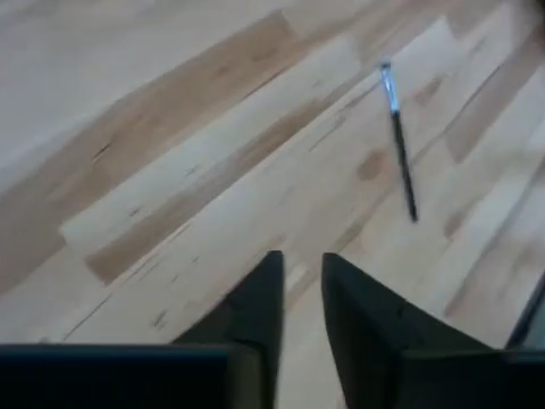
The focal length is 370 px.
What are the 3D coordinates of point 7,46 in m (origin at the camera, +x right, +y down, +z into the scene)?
(-0.151, -0.090, 0.205)

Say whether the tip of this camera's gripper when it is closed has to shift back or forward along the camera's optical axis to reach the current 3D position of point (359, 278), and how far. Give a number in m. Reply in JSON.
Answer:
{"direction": "back", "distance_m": 0.025}

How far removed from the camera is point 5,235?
0.20 m

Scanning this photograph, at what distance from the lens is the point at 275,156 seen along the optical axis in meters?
0.28

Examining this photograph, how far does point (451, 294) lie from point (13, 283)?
36.1 centimetres

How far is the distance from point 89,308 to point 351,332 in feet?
0.62

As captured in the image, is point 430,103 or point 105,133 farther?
point 430,103

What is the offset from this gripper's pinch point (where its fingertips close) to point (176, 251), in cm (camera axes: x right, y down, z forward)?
(-7.1, 1.1, 12.9)

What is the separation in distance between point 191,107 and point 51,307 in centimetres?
15.1

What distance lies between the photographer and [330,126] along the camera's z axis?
0.31 metres

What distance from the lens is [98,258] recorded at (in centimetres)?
21.6

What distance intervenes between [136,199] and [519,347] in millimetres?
421

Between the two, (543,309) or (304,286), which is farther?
(543,309)

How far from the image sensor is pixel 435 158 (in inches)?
14.62

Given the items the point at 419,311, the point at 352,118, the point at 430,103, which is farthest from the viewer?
the point at 430,103

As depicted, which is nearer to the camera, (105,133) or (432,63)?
(105,133)

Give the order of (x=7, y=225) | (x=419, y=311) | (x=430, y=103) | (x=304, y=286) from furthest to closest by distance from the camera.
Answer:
(x=430, y=103)
(x=304, y=286)
(x=7, y=225)
(x=419, y=311)

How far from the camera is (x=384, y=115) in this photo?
34.3 cm

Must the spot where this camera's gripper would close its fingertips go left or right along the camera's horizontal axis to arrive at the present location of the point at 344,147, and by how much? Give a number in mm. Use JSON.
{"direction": "right", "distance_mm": 53}

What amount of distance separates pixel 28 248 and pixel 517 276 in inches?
18.52

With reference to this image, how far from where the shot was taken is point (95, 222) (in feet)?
0.71

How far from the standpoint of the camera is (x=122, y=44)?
235 mm

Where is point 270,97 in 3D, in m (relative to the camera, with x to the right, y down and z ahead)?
(-0.001, -0.083, 0.285)

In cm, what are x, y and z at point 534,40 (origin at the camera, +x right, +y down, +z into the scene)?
(34.7, -21.7, 49.0)

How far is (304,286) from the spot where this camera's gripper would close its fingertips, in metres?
0.18

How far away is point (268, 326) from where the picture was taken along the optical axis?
0.208 ft

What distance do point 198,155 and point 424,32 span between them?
0.28 metres
